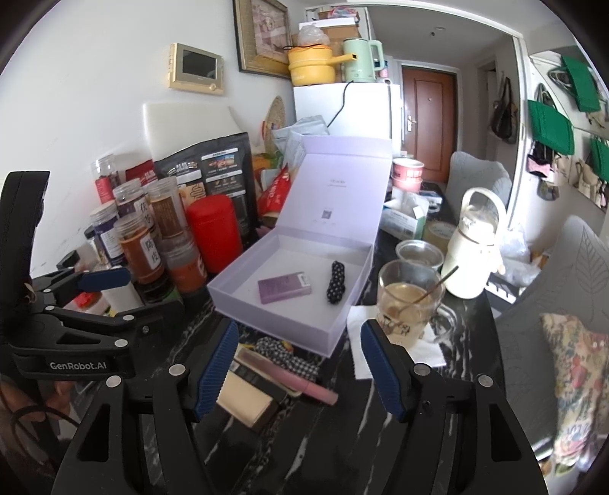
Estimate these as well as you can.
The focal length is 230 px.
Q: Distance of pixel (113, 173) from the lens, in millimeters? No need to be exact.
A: 343 mm
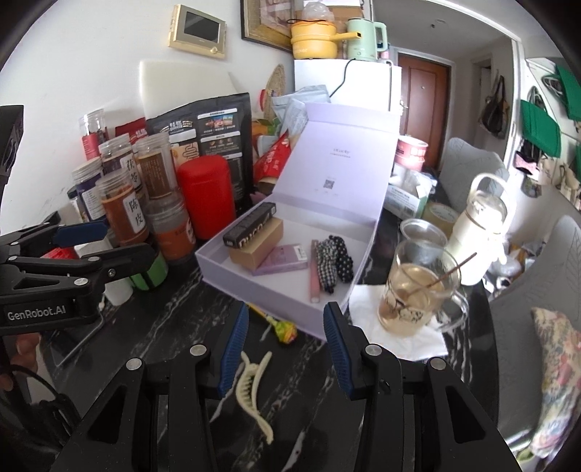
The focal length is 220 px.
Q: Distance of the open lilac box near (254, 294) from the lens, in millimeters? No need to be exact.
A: 288 mm
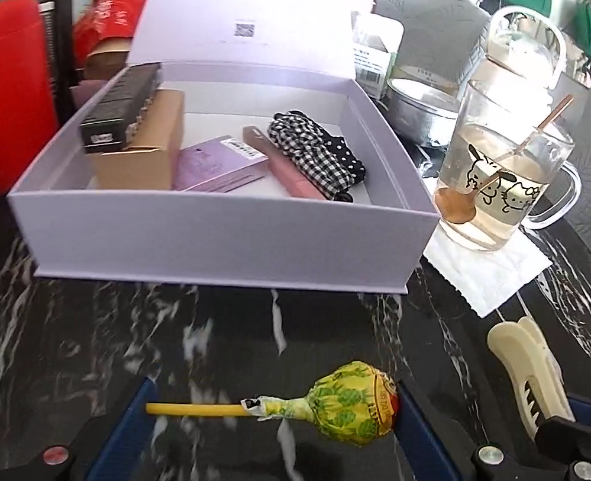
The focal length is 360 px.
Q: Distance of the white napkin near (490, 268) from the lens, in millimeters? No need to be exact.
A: 241 mm
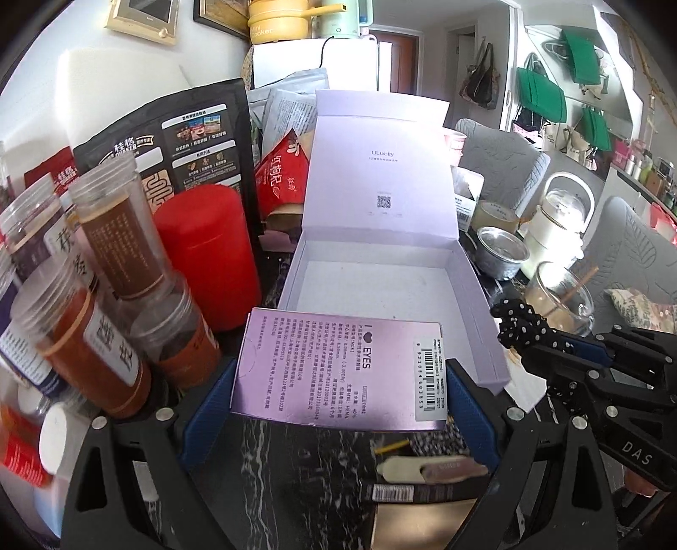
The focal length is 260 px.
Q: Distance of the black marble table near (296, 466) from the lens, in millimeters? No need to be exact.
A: 187 mm
